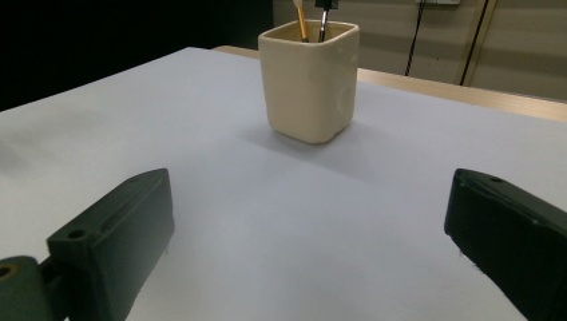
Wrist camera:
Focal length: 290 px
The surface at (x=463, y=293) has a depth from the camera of 17.8 cm.
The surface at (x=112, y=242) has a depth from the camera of 6.1 cm.
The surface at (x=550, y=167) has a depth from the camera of 25.9 cm.
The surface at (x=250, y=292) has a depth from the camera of 19.1 cm.
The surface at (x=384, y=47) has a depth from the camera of 143.2 cm.
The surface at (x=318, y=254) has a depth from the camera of 21.0 cm.
